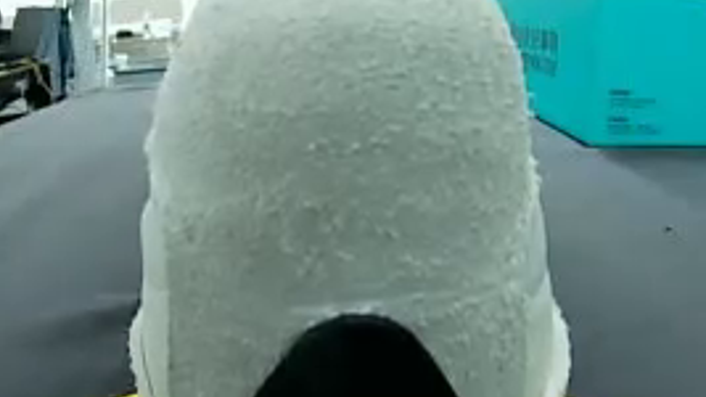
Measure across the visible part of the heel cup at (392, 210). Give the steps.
Actual size ≈ 6.0 cm
Edges: (145, 209), (544, 212)
Apparent size = √((544 - 145)² + (212 - 209)²) = 399 px
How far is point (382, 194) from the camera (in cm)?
7.1
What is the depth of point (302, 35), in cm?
6.8
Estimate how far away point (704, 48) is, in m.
0.40
